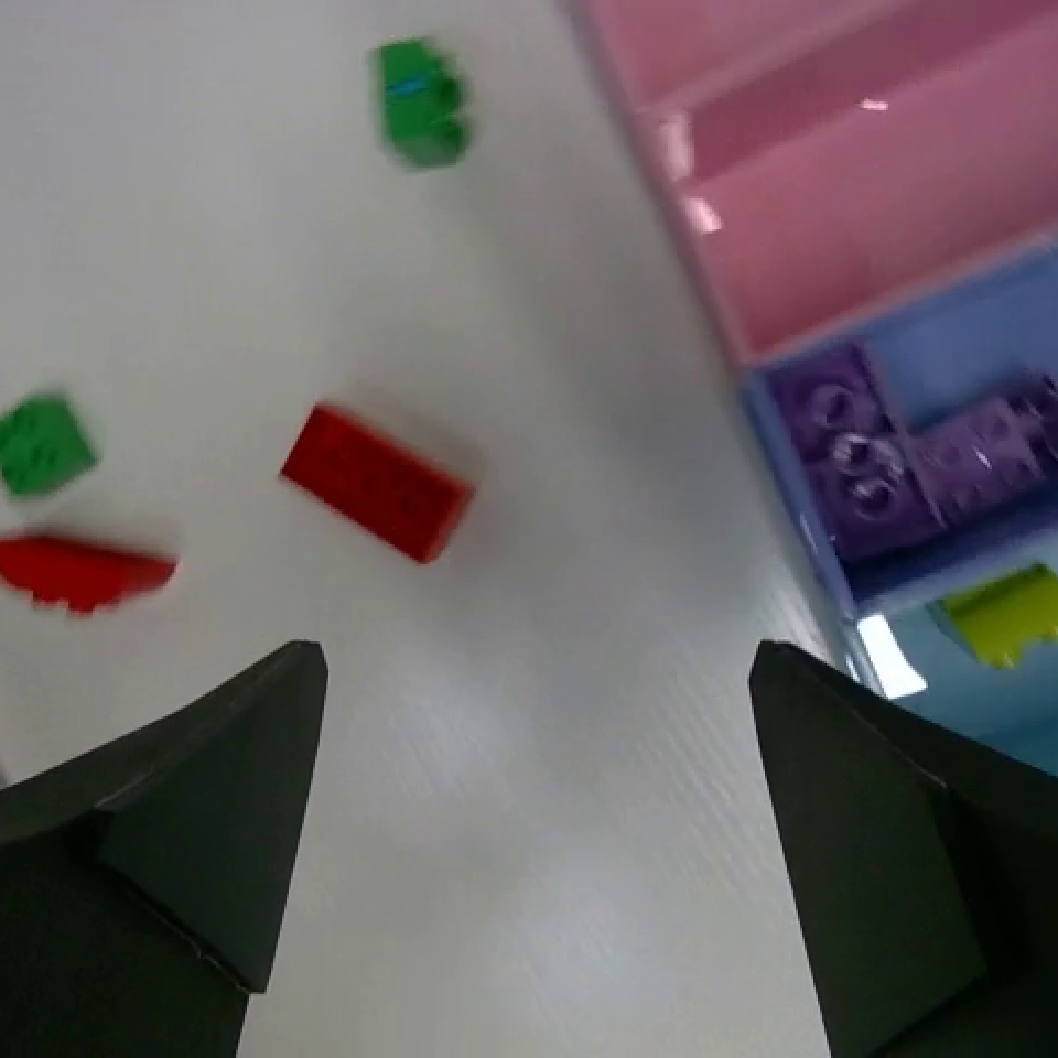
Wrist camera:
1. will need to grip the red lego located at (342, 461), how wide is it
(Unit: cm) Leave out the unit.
3.2
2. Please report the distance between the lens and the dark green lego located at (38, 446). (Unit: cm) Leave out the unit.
33.7
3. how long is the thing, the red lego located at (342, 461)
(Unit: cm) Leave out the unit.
6.7
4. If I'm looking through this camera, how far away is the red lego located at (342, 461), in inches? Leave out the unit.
12.4
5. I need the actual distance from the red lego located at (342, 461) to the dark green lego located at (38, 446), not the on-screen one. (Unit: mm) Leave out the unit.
128
